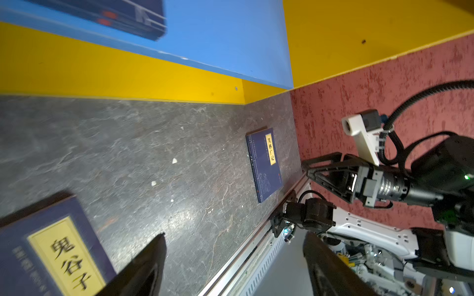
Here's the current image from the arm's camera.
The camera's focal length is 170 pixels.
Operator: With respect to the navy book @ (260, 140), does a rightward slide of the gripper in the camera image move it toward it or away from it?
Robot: Toward it
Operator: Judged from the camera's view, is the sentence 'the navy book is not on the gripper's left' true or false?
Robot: True
